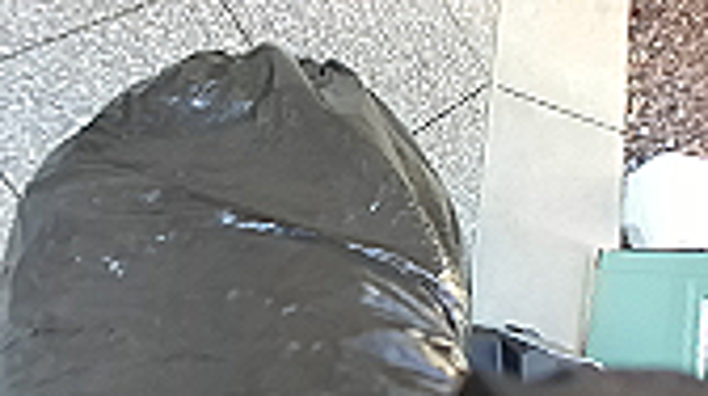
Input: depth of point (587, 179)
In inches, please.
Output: 49.8 inches
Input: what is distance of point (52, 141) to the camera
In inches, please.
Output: 28.2 inches
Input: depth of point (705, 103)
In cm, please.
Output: 166.8 centimetres
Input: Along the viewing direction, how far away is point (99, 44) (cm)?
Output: 77.2 centimetres
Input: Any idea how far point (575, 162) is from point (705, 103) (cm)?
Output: 95.6 centimetres
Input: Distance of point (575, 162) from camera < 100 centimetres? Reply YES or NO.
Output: NO
